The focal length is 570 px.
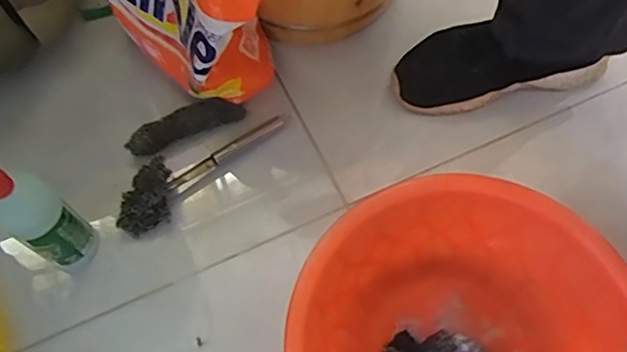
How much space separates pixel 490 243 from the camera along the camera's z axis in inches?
25.79

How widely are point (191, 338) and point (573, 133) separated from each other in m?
0.682

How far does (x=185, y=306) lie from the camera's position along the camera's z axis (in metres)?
0.689

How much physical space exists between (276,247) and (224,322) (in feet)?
0.362

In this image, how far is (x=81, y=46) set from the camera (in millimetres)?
832

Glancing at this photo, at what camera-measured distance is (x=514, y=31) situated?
2.313 ft

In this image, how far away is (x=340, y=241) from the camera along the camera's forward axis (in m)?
0.600

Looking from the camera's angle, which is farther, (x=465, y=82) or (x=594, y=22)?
(x=465, y=82)

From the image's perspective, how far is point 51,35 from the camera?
32.75 inches

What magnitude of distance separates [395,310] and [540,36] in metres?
0.367

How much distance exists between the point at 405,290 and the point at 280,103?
31.5cm

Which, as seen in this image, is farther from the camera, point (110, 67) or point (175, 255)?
point (110, 67)

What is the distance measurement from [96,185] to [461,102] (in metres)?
0.496

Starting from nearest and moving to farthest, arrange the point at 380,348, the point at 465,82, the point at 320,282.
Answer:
the point at 320,282 < the point at 380,348 < the point at 465,82

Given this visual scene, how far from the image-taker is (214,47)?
2.018 feet

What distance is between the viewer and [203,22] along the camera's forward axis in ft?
1.964

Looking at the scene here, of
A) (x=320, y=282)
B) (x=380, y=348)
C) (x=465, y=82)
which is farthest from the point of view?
(x=465, y=82)

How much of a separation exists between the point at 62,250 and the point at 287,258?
0.260 metres

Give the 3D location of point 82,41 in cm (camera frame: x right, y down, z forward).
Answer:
(-33.7, -19.6, 83.7)

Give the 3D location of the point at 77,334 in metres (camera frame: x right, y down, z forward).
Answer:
(-0.274, 0.184, 0.666)

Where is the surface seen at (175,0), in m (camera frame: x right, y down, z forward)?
(-0.155, -0.197, 0.644)

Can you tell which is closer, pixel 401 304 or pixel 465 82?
pixel 401 304

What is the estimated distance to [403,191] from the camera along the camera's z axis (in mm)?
617
